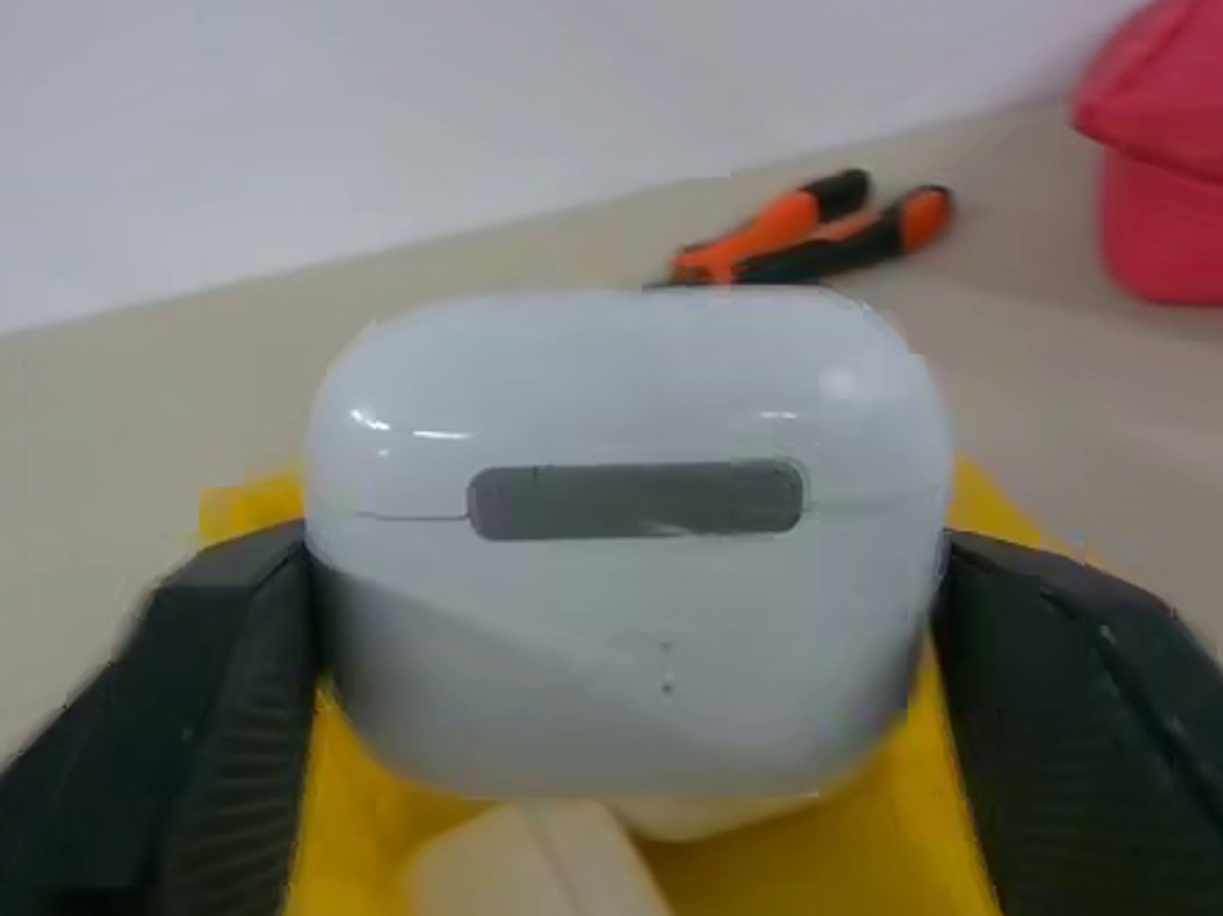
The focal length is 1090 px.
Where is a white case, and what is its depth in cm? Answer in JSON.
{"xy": [623, 529], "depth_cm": 8.5}
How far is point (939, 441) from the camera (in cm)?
8.7
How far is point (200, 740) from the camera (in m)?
0.066
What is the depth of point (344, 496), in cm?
8.6
